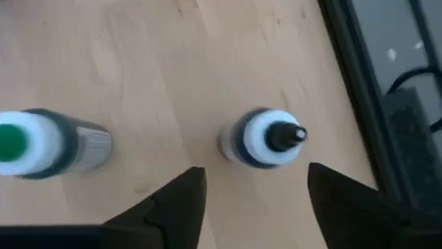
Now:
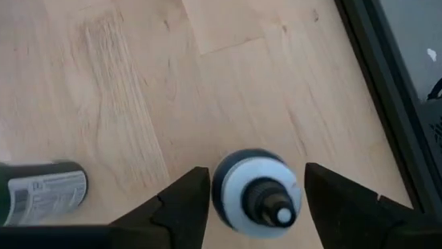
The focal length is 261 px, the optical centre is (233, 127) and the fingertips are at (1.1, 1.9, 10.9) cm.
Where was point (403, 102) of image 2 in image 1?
[371, 93]
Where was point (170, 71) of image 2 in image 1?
[183, 49]
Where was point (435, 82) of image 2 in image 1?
[395, 78]
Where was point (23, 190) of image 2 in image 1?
[84, 137]
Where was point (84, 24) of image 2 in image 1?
[108, 9]
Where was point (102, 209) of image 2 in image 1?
[124, 164]
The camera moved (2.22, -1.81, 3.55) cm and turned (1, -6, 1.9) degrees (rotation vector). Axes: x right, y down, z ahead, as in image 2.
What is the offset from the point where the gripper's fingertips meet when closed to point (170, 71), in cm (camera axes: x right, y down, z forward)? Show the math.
Match in image 1: (183, 49)
Lens distortion: small
Corrected for the turn = (183, 49) rotated by (-1, 6, -1.9) degrees = (209, 56)
Shift in x = 209 - 170 = 39 px
Pixels from centre = 209 - 233 = -24 px
Depth = (focal length · move right - pixels from centre · move ahead) / shift = (261 · 2.22 - (-24) · 3.55) / 39 = (579.42 - (-85.2)) / 39 = 664.62 / 39 = 17.0 cm
Right of the camera = (x - centre x) · depth / focal length = (170 - 233) · 17.0 / 261 = -4.1 cm
Down from the camera = (y - centre y) · depth / focal length = (71 - 127) · 17.0 / 261 = -3.6 cm
From the fingertips = (right, down, depth) - fingertips = (-4.1, -3.6, 17.0) - (1.1, 1.9, 10.9) = (-5.2, -5.5, 6.1) cm
Would the fingertips close on that exact spot? no
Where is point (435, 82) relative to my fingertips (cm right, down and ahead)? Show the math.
Match in image 1: (395, 78)
Lens distortion: small
Corrected for the turn = (395, 78) rotated by (-1, 6, -1.9) degrees = (433, 73)
Shift in y = 73 - 82 = -9 px, too small to triangulate
Depth by eye ≈ 17.2 cm
Right of the camera ≈ 13.5 cm
Down from the camera ≈ -3.0 cm
From the fingertips = (right, down, depth) - fingertips = (13.5, -3.0, 17.2) - (1.1, 1.9, 10.9) = (12.4, -4.9, 6.3) cm
Would the fingertips close on that exact spot? no
